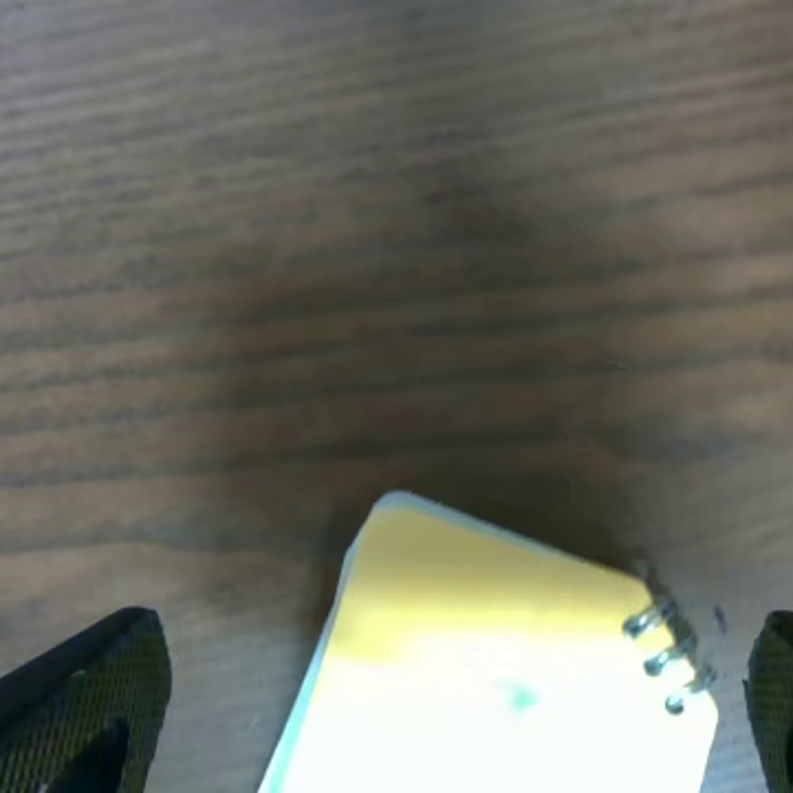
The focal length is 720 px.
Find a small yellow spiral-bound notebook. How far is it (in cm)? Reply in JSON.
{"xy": [503, 679], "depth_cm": 14.3}
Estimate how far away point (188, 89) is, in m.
0.18
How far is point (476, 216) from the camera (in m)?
0.18
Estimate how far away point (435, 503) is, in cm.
16.3
